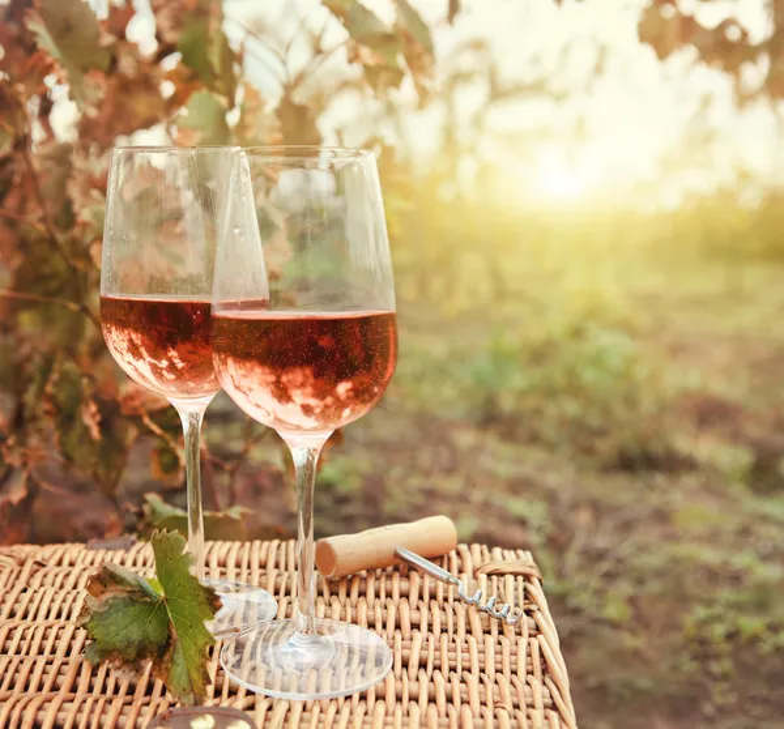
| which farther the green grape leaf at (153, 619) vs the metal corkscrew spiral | The metal corkscrew spiral. |
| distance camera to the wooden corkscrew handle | 766 mm. |
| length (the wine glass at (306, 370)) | 230 mm. |
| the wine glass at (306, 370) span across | 74 mm. |
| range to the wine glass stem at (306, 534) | 656 mm. |
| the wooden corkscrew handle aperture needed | 20 mm. |
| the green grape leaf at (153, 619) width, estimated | 66 mm. |
